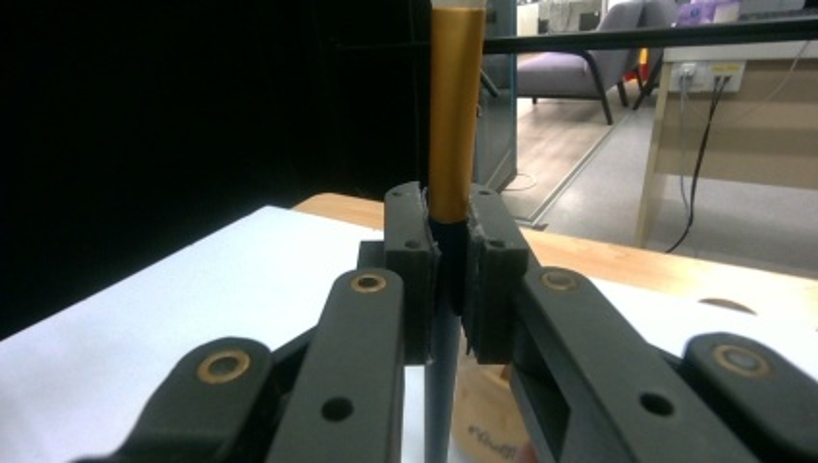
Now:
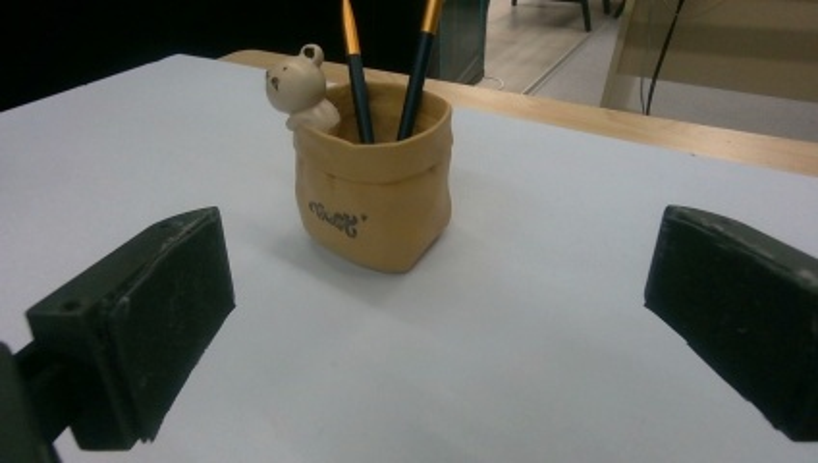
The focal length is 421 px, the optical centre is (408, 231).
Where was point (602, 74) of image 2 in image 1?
[633, 165]
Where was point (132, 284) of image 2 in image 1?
on the gripper
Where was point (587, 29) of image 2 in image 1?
[609, 123]
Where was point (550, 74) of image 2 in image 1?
[581, 167]
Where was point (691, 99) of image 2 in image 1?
[729, 186]
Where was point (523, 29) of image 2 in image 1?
[547, 126]
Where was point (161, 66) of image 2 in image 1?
[253, 220]
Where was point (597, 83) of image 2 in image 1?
[629, 175]
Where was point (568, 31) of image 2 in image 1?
[590, 125]
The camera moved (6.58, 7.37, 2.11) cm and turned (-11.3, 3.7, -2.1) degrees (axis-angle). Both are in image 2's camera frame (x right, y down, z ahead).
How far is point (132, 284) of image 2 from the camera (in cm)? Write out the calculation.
Match in image 1: it moves with the camera, so can't triangulate
Depth ≈ 6.0 cm
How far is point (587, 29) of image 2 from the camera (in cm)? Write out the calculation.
Match in image 1: (609, 123)
Lens distortion: small
With the camera's turn undone = (609, 123) rotated by (11.3, -3.7, 2.1) degrees = (595, 41)
Parallax in y = 41 − 29 = 12 px
Pixels from centre = 41 − 231 = -190 px
Depth = (focal length × move down − pixels from centre × move ahead) / parallax = (421 × 7.37 − (-190) × 2.11) / 12 = (3102.77 − (-400.9)) / 12 = 3503.67 / 12 = 292.0 cm
